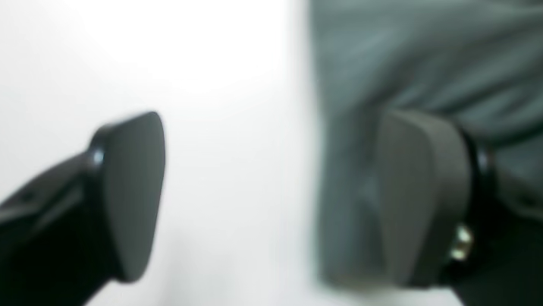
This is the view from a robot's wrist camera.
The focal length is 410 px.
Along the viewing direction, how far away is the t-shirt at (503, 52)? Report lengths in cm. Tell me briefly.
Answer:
Depth: 16.3 centimetres.
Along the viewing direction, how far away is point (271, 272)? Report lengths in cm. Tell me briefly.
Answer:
Depth: 17.2 centimetres.
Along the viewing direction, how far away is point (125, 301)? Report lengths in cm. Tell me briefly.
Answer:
Depth: 16.8 centimetres.
